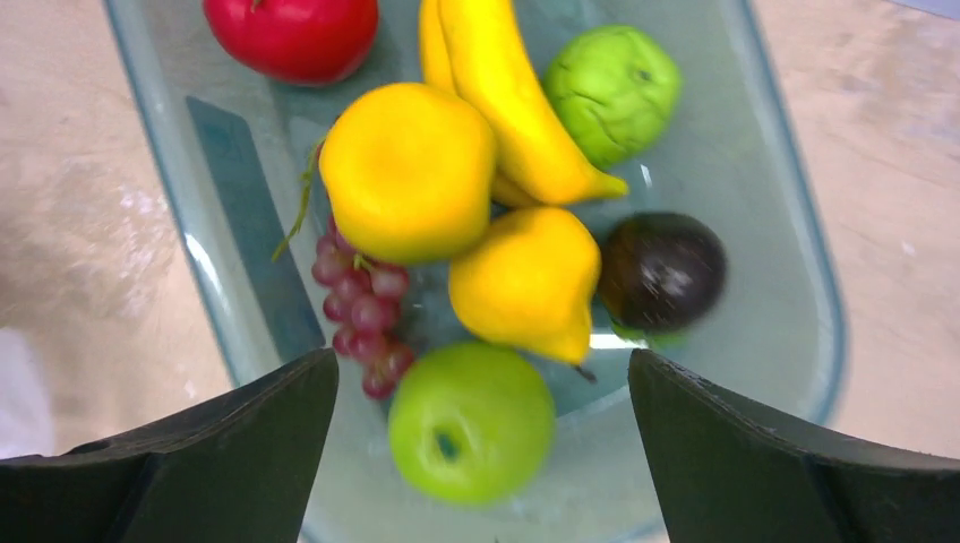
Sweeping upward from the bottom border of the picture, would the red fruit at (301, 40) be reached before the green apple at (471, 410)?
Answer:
no
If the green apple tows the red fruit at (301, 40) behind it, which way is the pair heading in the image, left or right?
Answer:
right
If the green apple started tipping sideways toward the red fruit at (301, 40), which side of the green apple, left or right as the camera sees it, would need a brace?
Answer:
left
